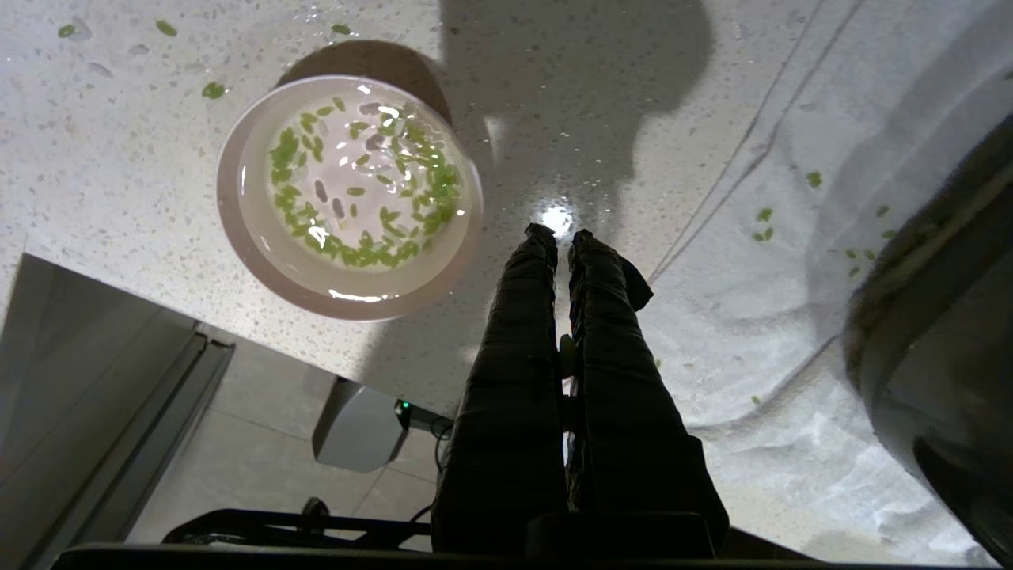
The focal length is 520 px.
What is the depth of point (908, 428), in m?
0.298
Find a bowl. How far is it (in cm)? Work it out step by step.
Position in the image: (350, 187)
Opposite edges: (217, 184), (482, 211)
Apparent span = sqrt((482 - 217)^2 + (211 - 184)^2) = 266 px
Physical span ≈ 13.5 cm
Depth = focal length * physical span / apparent span = 520 * 13.5 / 266 = 26.4 cm
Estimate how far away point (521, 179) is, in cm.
29.0
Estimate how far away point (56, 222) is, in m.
0.270
